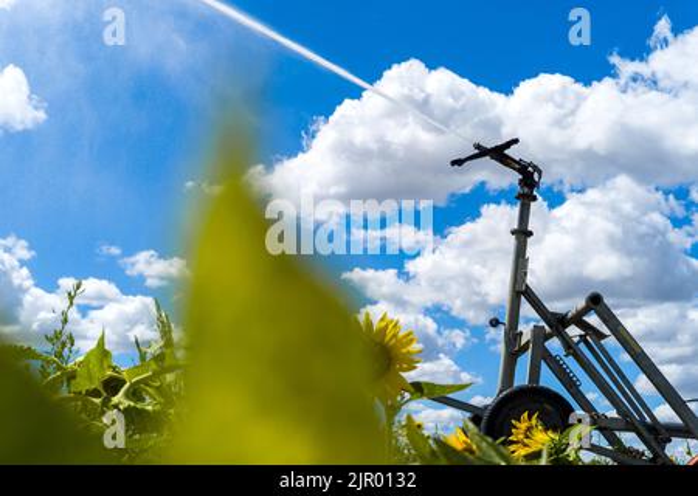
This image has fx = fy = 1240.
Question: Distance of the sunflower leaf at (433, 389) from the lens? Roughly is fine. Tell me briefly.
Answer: From the lens, the sunflower leaf at (433, 389) is about 2.4m away.

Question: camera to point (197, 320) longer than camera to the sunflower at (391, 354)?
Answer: Nope

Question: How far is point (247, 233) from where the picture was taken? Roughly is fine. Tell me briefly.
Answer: The distance between the lens and point (247, 233) is 2.1m.

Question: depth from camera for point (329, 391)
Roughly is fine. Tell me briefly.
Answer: The range from the camera to point (329, 391) is 2.1m.

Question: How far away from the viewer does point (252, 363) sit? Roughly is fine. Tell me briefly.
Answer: The estimated depth of point (252, 363) from the camera is 2.1m.

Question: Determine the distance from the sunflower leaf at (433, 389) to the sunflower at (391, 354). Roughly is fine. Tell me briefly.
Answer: The sunflower leaf at (433, 389) and the sunflower at (391, 354) are 0.1m apart.

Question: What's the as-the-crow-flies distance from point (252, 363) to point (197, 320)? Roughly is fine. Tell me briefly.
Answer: A string stretched from point (252, 363) to point (197, 320) would measure 0.1m.

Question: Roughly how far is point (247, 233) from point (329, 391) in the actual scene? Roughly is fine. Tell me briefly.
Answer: Point (247, 233) and point (329, 391) sit about 0.3m from each other.

